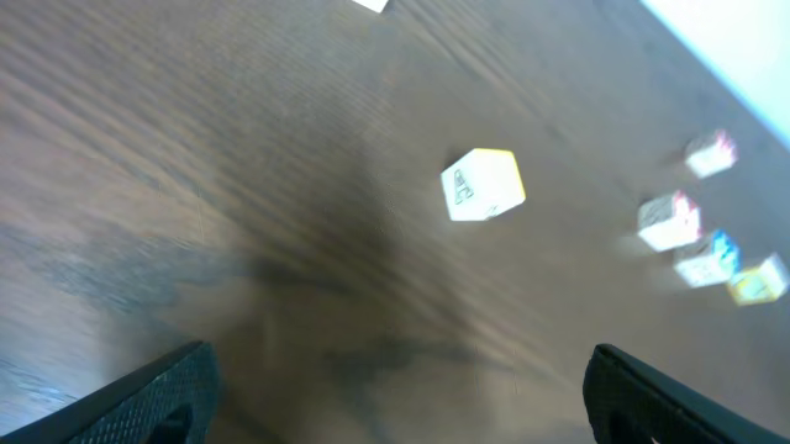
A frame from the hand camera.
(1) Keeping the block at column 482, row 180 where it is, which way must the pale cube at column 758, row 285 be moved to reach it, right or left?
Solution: Left
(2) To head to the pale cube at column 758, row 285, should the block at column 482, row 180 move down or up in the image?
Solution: Down
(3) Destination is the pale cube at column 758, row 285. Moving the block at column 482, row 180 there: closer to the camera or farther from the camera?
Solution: Farther
